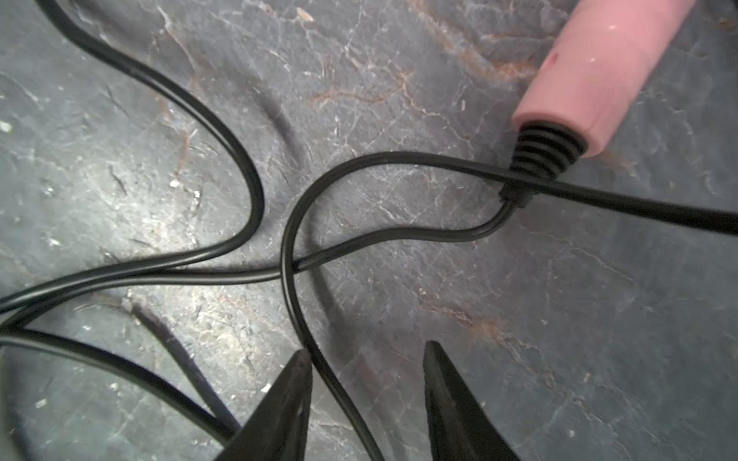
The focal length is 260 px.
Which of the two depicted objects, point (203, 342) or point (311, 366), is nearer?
point (311, 366)

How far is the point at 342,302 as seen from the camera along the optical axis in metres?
0.113

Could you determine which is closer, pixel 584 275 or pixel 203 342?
pixel 203 342

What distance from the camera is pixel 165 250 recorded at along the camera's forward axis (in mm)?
101

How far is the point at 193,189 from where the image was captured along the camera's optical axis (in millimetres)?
101

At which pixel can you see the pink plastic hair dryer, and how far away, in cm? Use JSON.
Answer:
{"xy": [607, 75], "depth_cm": 8.8}

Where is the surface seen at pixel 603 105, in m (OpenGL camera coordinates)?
(0.083, 0.038, -0.089)

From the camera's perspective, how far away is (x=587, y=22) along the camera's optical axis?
0.092 m

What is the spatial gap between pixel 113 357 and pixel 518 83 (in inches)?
7.67

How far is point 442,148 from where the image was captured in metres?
0.114

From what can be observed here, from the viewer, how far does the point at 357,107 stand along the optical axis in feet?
0.351

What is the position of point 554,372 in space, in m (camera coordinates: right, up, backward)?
(0.098, -0.071, -0.132)

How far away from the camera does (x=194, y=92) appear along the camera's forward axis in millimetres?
98

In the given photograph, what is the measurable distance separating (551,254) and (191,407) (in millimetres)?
170

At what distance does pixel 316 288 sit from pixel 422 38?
10.8cm

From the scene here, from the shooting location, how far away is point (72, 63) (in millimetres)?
92

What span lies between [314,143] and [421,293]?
0.077 m

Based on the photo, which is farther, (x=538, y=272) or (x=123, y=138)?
(x=538, y=272)
